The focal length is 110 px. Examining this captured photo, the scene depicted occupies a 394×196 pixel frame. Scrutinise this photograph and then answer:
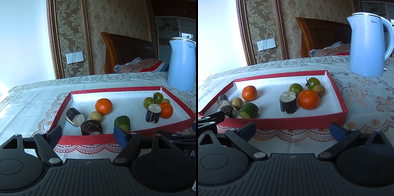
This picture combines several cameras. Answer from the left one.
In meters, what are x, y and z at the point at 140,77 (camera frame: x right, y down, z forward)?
(0.231, -0.114, 0.583)

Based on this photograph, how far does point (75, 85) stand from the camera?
0.51 meters

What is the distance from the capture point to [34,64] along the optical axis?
745 mm

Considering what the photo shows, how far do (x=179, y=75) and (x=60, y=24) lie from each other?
899mm

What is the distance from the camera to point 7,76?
62.6 cm

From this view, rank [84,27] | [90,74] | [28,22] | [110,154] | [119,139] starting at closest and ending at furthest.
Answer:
[119,139], [110,154], [28,22], [84,27], [90,74]

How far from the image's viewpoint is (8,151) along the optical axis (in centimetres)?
5.4

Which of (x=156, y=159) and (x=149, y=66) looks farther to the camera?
(x=149, y=66)

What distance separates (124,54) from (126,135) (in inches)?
56.30

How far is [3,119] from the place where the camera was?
10.67 inches

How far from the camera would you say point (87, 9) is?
3.045 ft

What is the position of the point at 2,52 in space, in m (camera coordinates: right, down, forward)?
(-0.673, -0.339, 0.539)

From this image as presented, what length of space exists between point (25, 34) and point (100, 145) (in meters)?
0.89

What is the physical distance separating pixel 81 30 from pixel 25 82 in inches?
26.94

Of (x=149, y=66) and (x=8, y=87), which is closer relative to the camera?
(x=8, y=87)

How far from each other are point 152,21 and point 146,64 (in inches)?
77.62

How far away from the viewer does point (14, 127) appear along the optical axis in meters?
0.24

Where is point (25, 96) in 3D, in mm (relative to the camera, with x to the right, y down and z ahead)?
(-331, -10, 441)

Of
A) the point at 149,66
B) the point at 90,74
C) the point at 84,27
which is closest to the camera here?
the point at 84,27

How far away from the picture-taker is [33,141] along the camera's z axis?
0.08 m

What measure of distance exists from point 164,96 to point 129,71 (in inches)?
32.05

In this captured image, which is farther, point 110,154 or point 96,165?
point 110,154

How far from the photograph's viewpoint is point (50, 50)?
760mm
